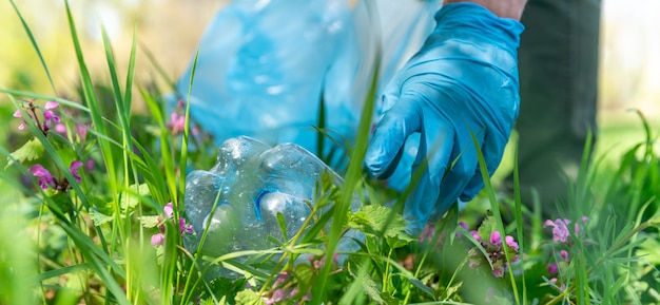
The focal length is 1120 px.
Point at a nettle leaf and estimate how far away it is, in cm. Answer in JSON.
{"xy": [381, 224], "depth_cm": 71.9}
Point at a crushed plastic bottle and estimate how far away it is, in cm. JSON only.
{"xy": [252, 195], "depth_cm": 78.5}
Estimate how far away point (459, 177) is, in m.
0.824
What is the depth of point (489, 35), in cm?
82.2
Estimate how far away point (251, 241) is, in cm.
77.9
